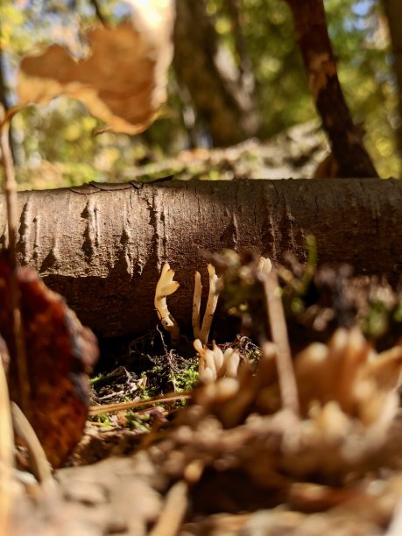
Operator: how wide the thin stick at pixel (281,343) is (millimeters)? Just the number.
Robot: 4
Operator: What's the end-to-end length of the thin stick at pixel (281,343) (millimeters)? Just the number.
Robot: 42
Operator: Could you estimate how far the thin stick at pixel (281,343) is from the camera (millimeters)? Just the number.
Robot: 215
